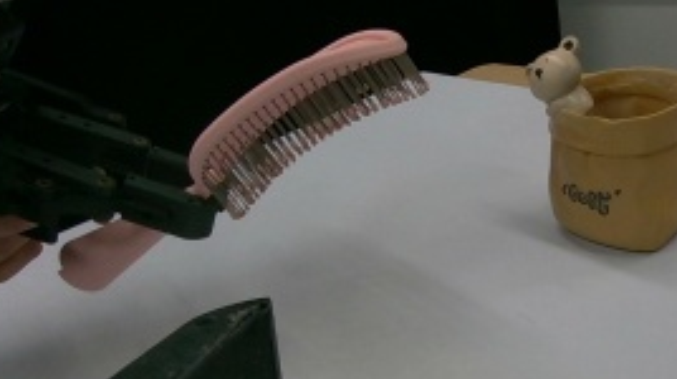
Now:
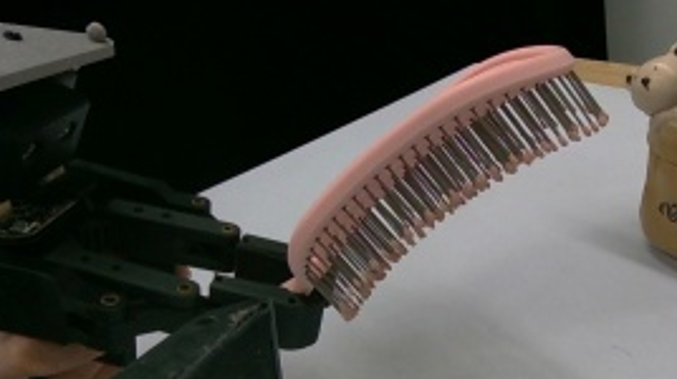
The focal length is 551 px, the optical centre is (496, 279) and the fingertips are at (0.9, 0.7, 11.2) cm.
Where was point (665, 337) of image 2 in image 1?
[564, 304]
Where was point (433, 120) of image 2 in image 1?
[295, 77]
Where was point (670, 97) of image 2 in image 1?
[561, 86]
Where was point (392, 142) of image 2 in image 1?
[267, 89]
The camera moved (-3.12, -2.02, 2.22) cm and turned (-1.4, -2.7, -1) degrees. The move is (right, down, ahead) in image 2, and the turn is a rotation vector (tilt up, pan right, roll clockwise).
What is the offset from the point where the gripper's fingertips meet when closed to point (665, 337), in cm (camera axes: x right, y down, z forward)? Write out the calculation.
In image 1: (564, 304)
Lens distortion: small
Without the rotation = (564, 304) rotated by (1.4, 2.7, 1) degrees = (590, 292)
Disparity in x = 590 - 665 = -75 px
Pixels from centre = 590 - 496 = 94 px
Depth = (focal length * move right - pixels from centre * move ahead) / disparity = (551 * (-3.12) - 94 * 2.22) / (-75) = (-1719.12 - 208.68) / (-75) = -1927.8 / (-75) = 25.7 cm
Right of the camera = (x - centre x) * depth / focal length = (665 - 496) * 25.7 / 551 = 7.9 cm
Down from the camera = (y - centre y) * depth / focal length = (337 - 279) * 25.7 / 551 = 2.7 cm
From the fingertips = (right, down, depth) - fingertips = (7.9, 2.7, 25.7) - (0.9, 0.7, 11.2) = (7.0, 2.0, 14.5) cm
Between the fingers? no
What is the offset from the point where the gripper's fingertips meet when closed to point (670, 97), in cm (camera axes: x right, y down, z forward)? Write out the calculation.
In image 1: (561, 86)
Lens distortion: small
Without the rotation = (561, 86) rotated by (1.4, 2.7, 1) degrees = (592, 71)
Disparity in x = 592 - 670 = -78 px
Pixels from centre = 592 - 496 = 96 px
Depth = (focal length * move right - pixels from centre * move ahead) / disparity = (551 * (-3.12) - 96 * 2.22) / (-78) = (-1719.12 - 213.12) / (-78) = -1932.24 / (-78) = 24.8 cm
Right of the camera = (x - centre x) * depth / focal length = (670 - 496) * 24.8 / 551 = 7.8 cm
Down from the camera = (y - centre y) * depth / focal length = (97 - 279) * 24.8 / 551 = -8.2 cm
From the fingertips = (right, down, depth) - fingertips = (7.8, -8.2, 24.8) - (0.9, 0.7, 11.2) = (6.9, -8.9, 13.6) cm
Between the fingers? no
